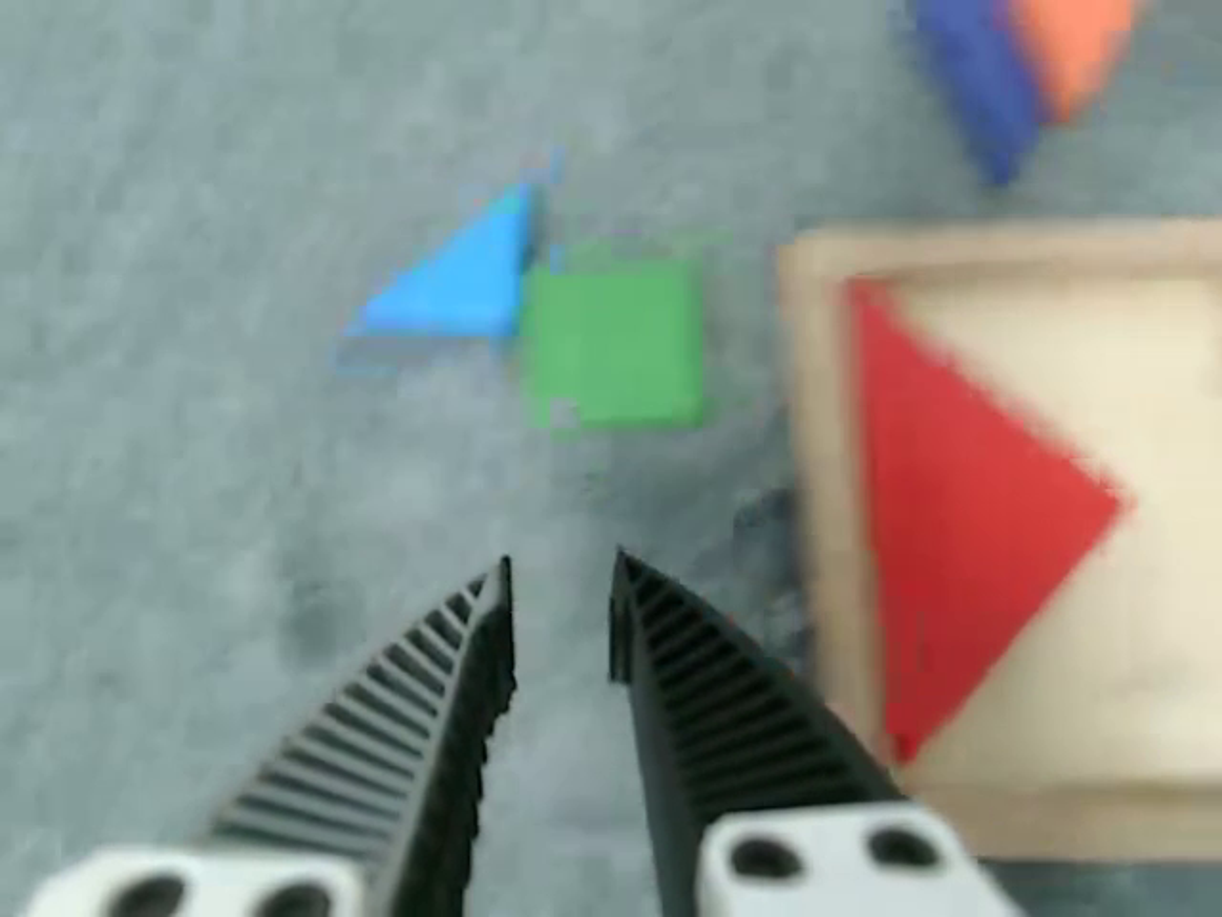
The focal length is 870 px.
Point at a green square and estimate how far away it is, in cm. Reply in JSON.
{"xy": [615, 344], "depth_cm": 15.1}
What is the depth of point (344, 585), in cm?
15.5
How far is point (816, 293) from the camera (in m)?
0.15
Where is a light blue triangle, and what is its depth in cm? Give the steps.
Position in the image: (461, 277)
Edge pixels: (435, 249), (503, 337)
Size in pixels = sqrt((503 - 435)^2 + (337 - 249)^2) = 111 px
Real size ≈ 2.0 cm
Distance from the camera = focal length * real size / size in pixels = 870 * 2.0 / 111 = 15.7 cm
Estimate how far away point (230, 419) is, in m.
0.16
